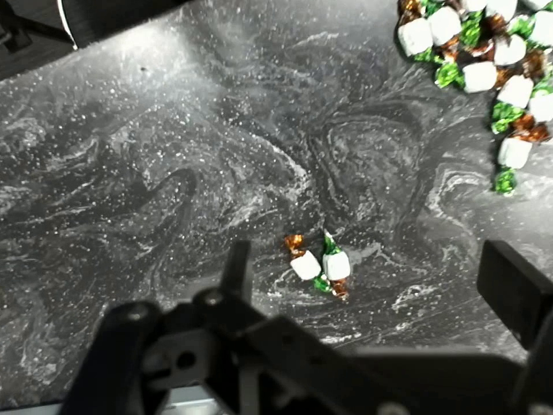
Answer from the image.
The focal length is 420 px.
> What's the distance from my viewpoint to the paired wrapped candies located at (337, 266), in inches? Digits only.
13.5
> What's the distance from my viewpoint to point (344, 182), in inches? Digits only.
13.3
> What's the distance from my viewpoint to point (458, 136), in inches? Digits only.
13.0
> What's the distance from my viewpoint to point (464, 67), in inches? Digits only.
12.2
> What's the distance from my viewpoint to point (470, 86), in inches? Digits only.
12.1
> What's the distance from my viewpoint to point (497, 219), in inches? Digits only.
13.8
